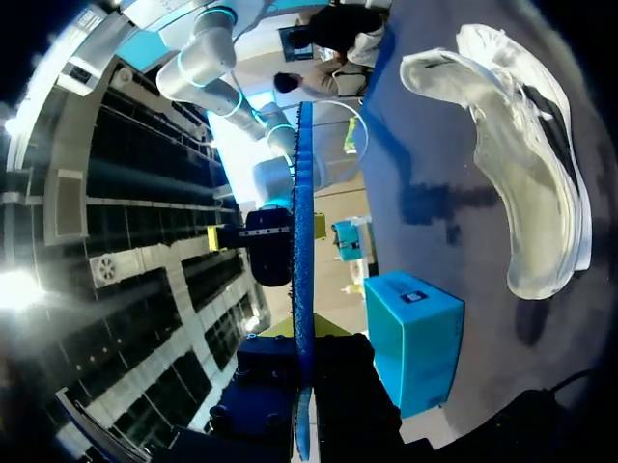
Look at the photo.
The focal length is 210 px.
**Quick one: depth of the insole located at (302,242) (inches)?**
3.0 in

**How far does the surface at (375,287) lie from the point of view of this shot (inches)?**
21.3 in

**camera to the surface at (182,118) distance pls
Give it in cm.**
430.9 cm

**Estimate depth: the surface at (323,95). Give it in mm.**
1617 mm

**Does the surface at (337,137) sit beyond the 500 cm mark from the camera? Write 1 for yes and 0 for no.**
0

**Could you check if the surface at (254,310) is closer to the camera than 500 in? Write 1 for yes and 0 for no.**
1

